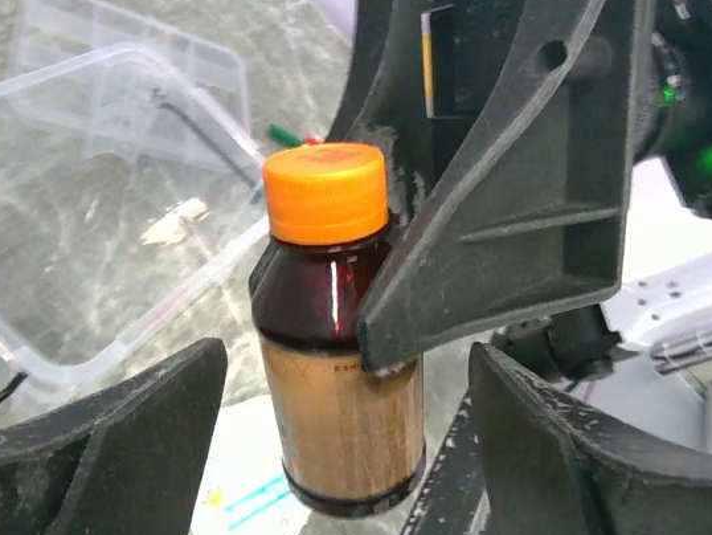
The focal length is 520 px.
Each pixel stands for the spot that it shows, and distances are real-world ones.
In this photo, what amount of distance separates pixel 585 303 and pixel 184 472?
0.110 metres

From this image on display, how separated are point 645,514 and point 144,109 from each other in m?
0.429

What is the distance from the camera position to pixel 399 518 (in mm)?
451

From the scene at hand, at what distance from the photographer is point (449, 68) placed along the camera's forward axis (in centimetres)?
18.2

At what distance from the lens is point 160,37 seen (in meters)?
0.557

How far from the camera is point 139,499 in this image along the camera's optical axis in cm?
9.4

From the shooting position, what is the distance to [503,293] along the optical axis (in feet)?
0.435

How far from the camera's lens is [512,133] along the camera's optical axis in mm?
117

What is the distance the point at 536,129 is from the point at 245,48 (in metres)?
0.573

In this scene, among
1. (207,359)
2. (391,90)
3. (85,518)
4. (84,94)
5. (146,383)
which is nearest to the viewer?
(85,518)

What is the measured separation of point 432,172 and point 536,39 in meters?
0.066

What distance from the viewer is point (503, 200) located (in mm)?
126

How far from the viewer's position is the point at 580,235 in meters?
0.142

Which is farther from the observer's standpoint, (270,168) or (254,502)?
(254,502)

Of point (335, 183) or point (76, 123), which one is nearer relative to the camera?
point (335, 183)

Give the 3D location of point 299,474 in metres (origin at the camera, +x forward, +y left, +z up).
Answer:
(0.139, 0.015, -0.057)

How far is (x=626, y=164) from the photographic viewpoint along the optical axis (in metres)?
0.131

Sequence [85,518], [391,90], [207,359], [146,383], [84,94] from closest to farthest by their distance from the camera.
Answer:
[85,518], [146,383], [207,359], [391,90], [84,94]

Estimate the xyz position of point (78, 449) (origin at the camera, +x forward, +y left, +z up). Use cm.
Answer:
(7.6, 4.1, -2.7)

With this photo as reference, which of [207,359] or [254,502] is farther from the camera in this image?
[254,502]

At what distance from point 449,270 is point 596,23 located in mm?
71

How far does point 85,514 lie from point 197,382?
49 millimetres

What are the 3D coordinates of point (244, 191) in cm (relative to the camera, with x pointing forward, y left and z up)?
(52.5, 11.2, 7.6)
